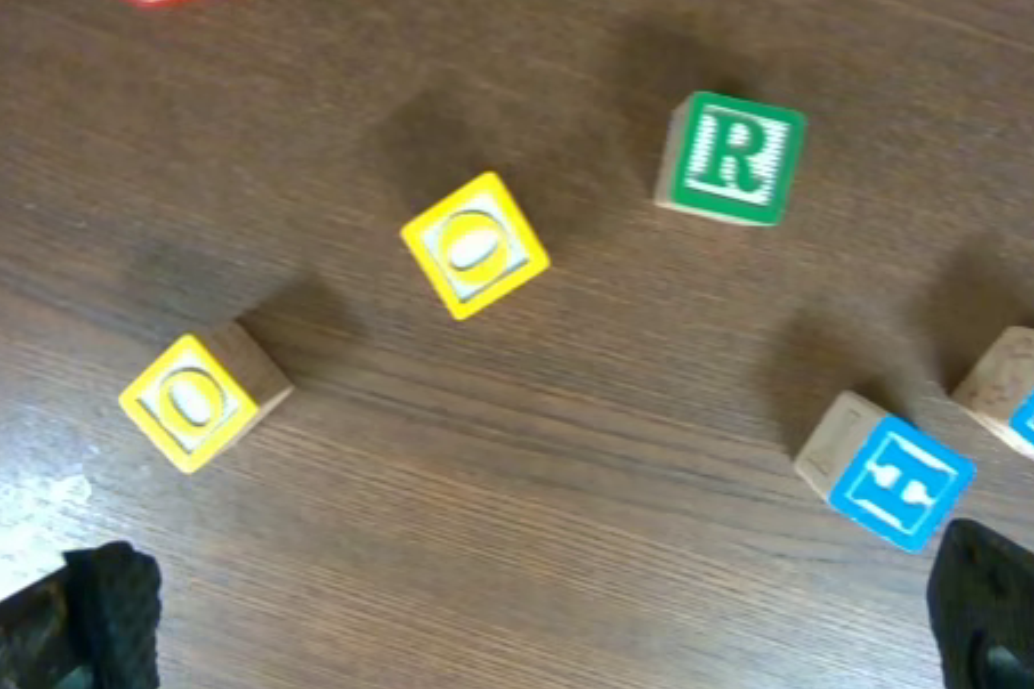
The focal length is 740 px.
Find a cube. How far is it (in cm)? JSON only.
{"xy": [882, 473], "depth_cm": 20.2}
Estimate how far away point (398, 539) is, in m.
0.244
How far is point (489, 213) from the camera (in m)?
0.200
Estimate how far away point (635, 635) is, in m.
0.244
